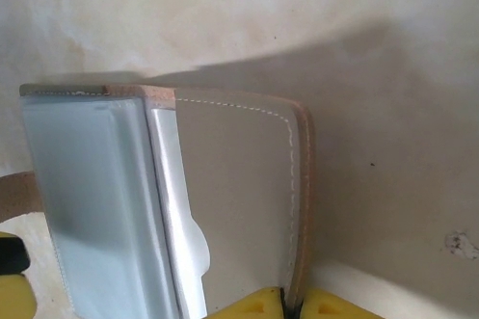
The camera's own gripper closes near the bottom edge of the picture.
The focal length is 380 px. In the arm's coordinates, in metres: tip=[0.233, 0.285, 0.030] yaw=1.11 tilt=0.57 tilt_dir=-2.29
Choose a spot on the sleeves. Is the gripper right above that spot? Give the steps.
Sleeves: at (89, 199)
Spot straight below the gripper: (330, 269)
Offset right in the picture ≈ -0.086 m
Offset up in the picture ≈ 0.010 m
Picture right, in the arm's axes = (cos(yaw), sin(yaw)) = (cos(1.11), sin(1.11)) = (0.445, 0.896)
Picture up, in the arm's axes = (-sin(yaw), cos(yaw)) = (-0.896, 0.445)
Move = offset right × picture right + offset up × picture up = -0.086 × (0.445, 0.896) + 0.010 × (-0.896, 0.445) = (-0.047, -0.073) m
Target = tip + move = (0.233, 0.285) + (-0.047, -0.073) = (0.186, 0.212) m
Length of the move = √((-0.047)² + (-0.073)²) = 0.087 m
Lined up (within 0.02 m)? 0.087 ≥ 0.02, so no
